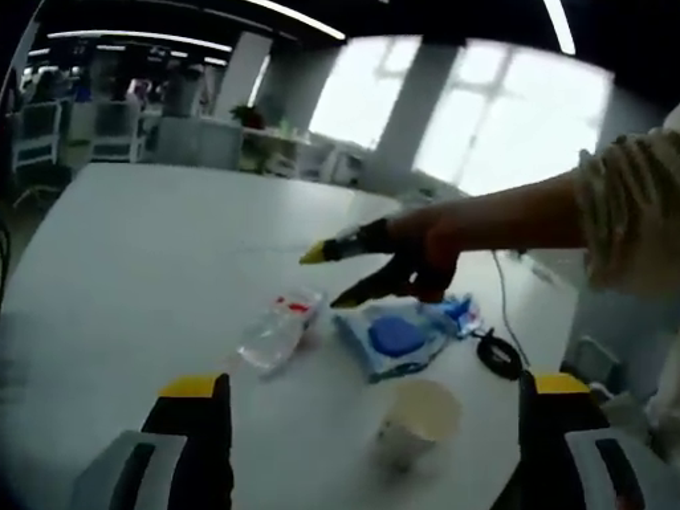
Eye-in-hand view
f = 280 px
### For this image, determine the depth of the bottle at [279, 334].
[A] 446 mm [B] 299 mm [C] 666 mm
[B]

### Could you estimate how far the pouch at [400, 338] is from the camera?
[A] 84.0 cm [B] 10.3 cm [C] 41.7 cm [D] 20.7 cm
[C]

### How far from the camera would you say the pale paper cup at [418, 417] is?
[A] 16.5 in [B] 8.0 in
[B]

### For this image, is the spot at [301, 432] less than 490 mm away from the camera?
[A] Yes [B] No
[A]

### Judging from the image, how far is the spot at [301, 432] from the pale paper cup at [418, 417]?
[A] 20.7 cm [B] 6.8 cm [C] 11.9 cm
[C]

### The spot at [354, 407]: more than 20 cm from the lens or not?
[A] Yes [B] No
[A]

